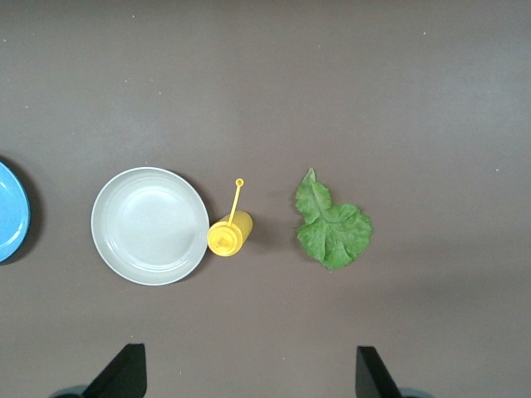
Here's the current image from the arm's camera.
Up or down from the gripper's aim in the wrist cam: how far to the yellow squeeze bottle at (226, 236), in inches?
up 0.4

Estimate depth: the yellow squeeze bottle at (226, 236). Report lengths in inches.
18.1

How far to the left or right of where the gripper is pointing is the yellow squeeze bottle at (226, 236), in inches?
left 2.0

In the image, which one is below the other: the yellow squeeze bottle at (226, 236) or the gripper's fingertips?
the gripper's fingertips

